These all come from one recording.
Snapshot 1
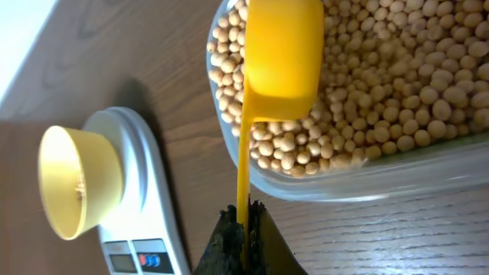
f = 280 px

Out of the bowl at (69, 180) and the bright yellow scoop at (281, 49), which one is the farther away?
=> It's the bowl.
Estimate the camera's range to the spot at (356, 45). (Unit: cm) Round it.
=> Somewhere near 14 centimetres.
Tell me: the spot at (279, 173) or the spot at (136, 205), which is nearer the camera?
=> The nearer one is the spot at (279, 173).
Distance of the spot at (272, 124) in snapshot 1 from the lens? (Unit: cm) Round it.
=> That's 14 centimetres.
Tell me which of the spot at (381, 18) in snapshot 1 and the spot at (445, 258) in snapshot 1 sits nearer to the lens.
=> The spot at (381, 18) in snapshot 1 is nearer.
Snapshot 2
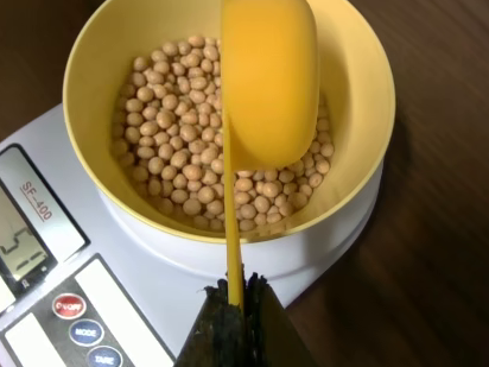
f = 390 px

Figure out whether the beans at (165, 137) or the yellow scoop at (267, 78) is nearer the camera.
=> It looks like the yellow scoop is nearer.
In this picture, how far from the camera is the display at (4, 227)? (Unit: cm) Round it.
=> Approximately 18 centimetres.
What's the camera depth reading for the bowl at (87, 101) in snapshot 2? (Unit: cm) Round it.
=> Roughly 14 centimetres from the viewpoint.
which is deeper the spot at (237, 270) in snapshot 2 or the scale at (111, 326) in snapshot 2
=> The scale at (111, 326) in snapshot 2 is farther.
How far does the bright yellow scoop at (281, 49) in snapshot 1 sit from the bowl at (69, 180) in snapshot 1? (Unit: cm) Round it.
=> It's about 33 centimetres.
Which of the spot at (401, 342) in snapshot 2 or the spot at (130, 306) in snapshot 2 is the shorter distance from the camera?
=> The spot at (130, 306) in snapshot 2 sits closer.
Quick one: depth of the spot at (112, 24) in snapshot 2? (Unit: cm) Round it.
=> The spot at (112, 24) in snapshot 2 sits about 15 centimetres away.
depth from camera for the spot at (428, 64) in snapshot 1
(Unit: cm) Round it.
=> The depth is 12 centimetres.
